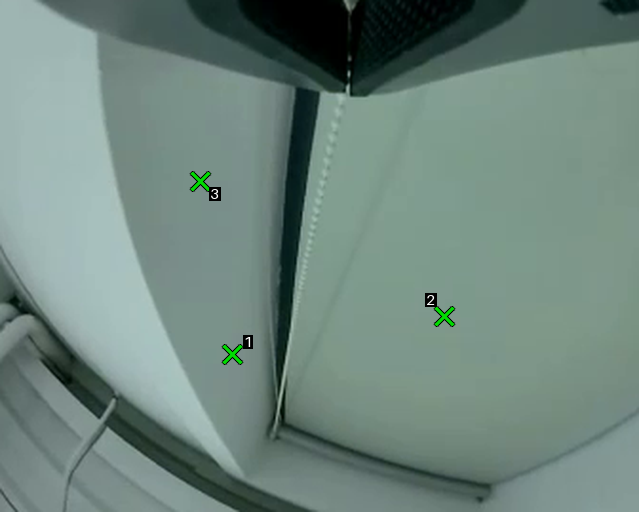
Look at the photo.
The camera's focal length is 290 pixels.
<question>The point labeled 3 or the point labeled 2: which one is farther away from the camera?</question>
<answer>The point labeled 2 is deeper.</answer>
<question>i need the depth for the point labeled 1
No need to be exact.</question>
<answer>The depth is 41 centimeters.</answer>
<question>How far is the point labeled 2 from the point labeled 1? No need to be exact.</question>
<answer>Around 32 centimeters.</answer>
